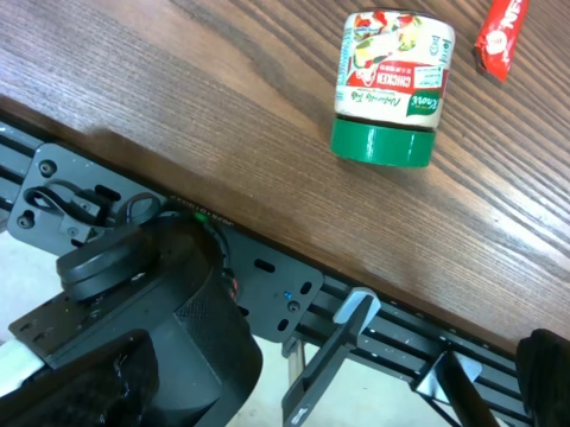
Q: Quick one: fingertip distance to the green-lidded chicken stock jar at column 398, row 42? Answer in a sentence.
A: The gap from the gripper tips to the green-lidded chicken stock jar at column 398, row 42 is around 6.7 inches.
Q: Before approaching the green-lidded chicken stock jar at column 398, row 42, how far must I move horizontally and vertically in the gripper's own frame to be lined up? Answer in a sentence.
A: To center the green-lidded chicken stock jar at column 398, row 42 on the tool axis, the gripper moves 1.2 inches to the right and 2.5 inches up.
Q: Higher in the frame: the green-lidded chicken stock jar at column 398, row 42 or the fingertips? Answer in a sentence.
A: The green-lidded chicken stock jar at column 398, row 42 is higher in the frame.
